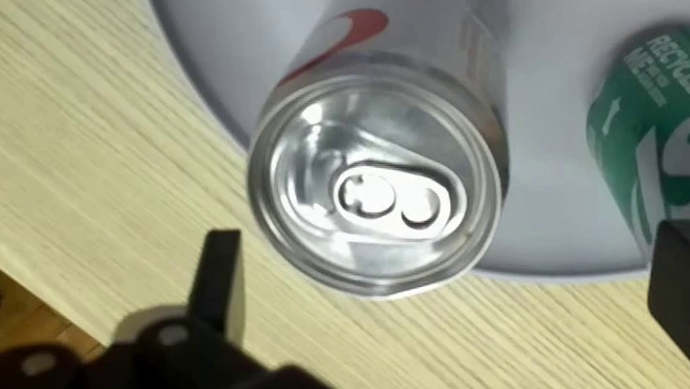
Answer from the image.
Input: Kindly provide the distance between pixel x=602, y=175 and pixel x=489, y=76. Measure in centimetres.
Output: 8.7 cm.
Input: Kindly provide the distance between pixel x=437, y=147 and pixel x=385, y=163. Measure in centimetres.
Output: 1.1 cm.
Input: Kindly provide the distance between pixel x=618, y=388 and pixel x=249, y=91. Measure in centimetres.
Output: 18.8 cm.
